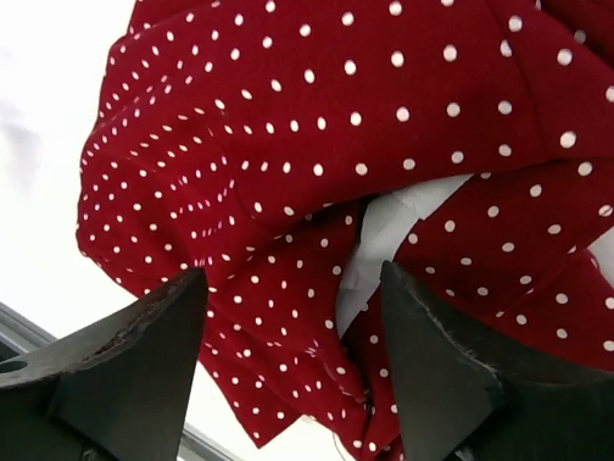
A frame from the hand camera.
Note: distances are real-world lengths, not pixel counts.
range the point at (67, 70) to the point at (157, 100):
12.5 cm
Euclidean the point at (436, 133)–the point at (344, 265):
6.0 cm
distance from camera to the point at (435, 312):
10.1 cm
